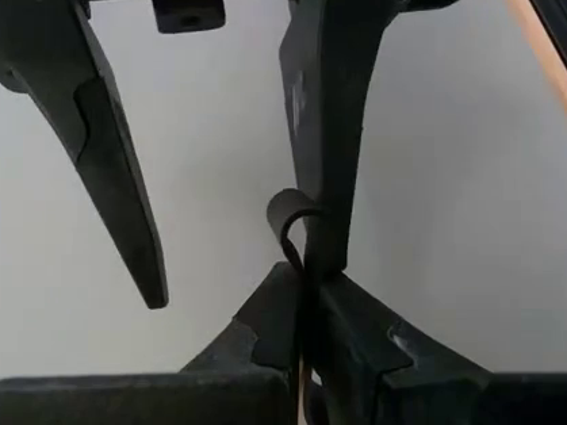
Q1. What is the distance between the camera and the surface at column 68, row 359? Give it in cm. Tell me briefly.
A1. Approximately 20.5 cm.

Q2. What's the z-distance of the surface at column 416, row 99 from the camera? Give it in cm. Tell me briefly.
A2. Maybe 24.0 cm.

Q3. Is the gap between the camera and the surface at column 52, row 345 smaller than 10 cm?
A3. nope

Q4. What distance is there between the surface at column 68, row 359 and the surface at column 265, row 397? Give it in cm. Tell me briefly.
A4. Around 20.6 cm.

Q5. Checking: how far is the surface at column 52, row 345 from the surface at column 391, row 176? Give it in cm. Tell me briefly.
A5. I'd say 18.8 cm.

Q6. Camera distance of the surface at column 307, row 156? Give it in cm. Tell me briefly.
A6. 11.1 cm.

